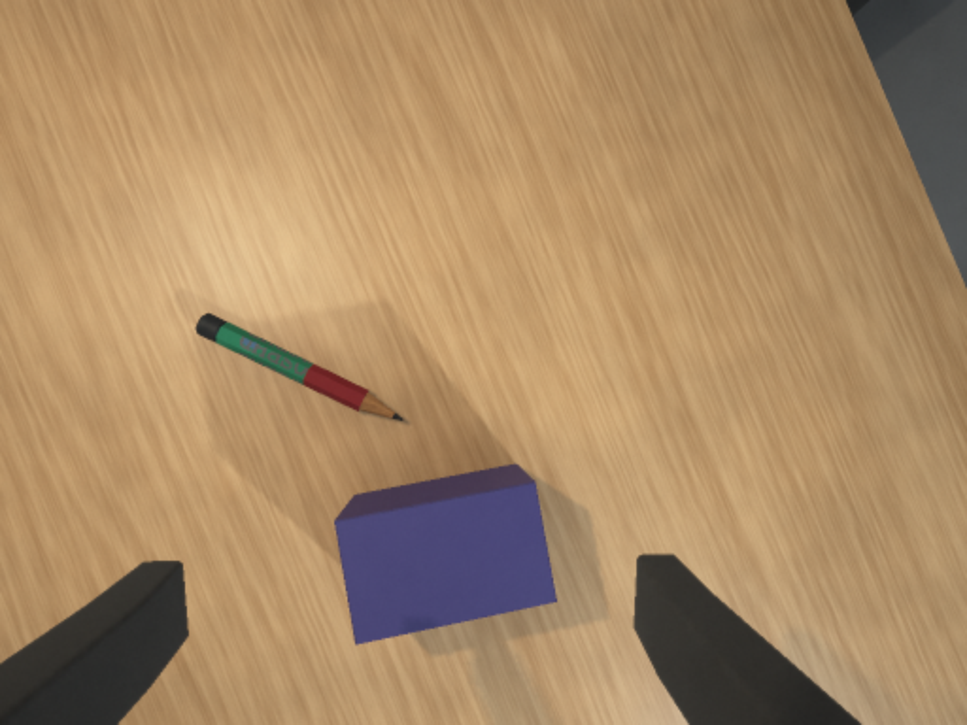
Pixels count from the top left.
[request] Relative to my fingertips, how far to the side is the block at x=442, y=552?
[reply] right 3 millimetres
[request] Must the end effector translate rightward to align with the pencil at x=291, y=365?
[reply] no
[request] Tell me how far the end effector's fingertips are from the point at x=650, y=187.
[reply] approx. 234 millimetres
[request] Can you see if the point at x=612, y=569 is left of the fingertips?
[reply] no
[request] I want to point straight at the pencil at x=291, y=365. In my camera view, up or down?
[reply] up
[request] The point at x=620, y=274: left or right of the hand?
[reply] right
